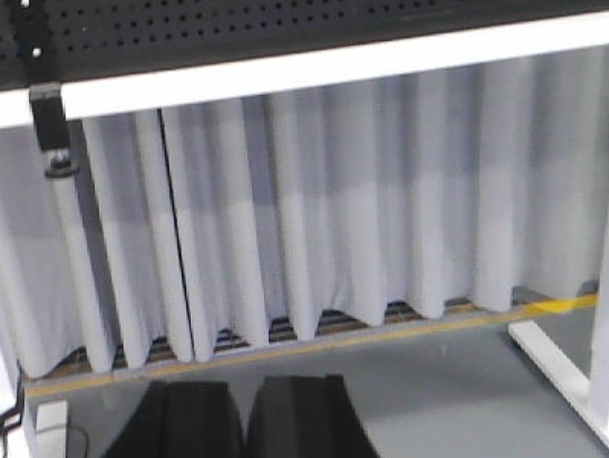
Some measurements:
1. how far between pixel (193,187) and pixel (121,405)
Give it in feet. Tell me briefly.
Estimated: 1.6 feet.
2. what depth is pixel (261,238) at
Give it in feet. Tell me briefly.
Around 5.3 feet.
3. What's the length of the vector from pixel (190,167) to pixel (144,168)? Give it in feet. Tell me briefly.
I get 0.3 feet.
4. I'm trying to figure out how much farther back pixel (121,405) is than pixel (0,347). Any idea? Give it in feet. Tell me briefly.
That's about 1.7 feet.
5. Can you estimate how far pixel (316,101) is from pixel (0,347)? Give it in feet. Tell me briefly.
About 2.6 feet.
